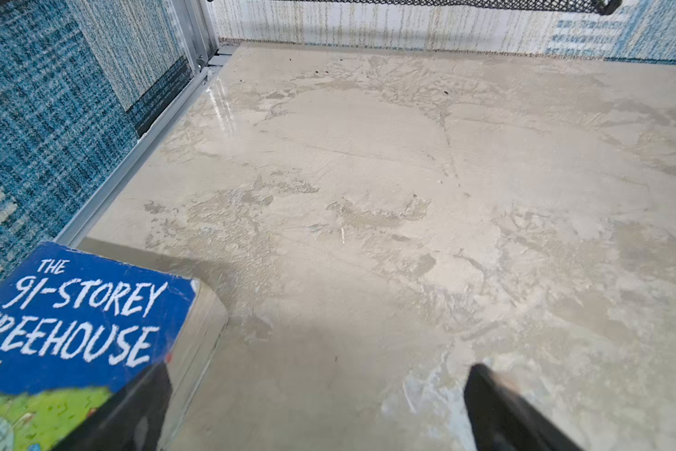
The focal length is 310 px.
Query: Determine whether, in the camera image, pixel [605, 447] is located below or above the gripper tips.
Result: below
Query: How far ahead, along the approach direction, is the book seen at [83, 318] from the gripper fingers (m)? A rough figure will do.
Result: 0.06 m
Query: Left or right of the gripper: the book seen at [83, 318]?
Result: left
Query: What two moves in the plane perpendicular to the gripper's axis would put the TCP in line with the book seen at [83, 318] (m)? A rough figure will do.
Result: left 0.12 m and down 0.03 m
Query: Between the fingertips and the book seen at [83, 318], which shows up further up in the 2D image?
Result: the book seen at [83, 318]
